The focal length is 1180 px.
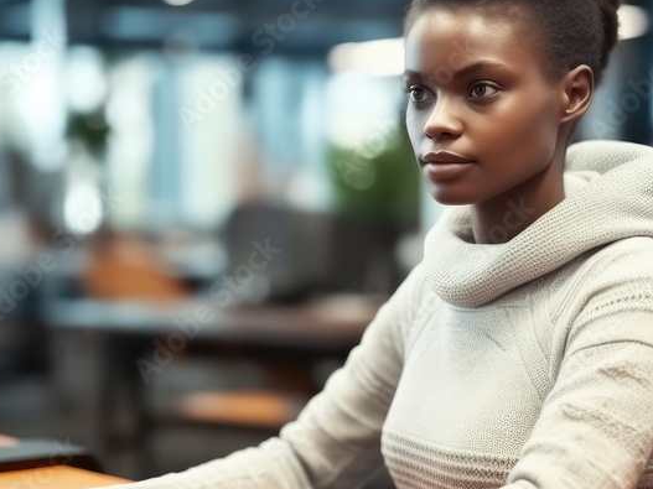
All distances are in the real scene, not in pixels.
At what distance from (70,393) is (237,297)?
1.91 meters

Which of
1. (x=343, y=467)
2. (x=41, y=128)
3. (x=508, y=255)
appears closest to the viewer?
(x=508, y=255)

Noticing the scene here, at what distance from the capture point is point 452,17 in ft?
3.98

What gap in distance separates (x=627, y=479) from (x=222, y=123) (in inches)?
349

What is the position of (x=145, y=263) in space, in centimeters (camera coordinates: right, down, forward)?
(-92, 9, 602)

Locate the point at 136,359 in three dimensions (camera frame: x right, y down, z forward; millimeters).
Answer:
(-865, 526, 5389)

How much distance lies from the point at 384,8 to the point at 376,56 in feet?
1.30

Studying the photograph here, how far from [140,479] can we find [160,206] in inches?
320

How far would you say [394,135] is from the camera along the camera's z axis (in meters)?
5.02

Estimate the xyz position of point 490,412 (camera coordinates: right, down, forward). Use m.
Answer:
(0.16, 0.17, 1.19)

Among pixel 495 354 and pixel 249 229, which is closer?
pixel 495 354

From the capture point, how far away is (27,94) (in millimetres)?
8021

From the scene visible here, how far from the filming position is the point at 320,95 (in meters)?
9.72

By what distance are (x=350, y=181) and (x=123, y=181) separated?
4686 mm

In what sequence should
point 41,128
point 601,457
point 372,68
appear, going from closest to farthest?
point 601,457 < point 41,128 < point 372,68

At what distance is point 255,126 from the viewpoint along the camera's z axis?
9730mm

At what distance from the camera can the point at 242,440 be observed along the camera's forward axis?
463 centimetres

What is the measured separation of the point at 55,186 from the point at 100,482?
263 inches

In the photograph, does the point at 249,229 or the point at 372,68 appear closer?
the point at 249,229

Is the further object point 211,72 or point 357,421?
point 211,72

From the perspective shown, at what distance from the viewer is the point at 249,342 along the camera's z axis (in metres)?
4.72

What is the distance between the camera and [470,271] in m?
1.25

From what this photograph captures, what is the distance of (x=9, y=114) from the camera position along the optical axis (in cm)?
802
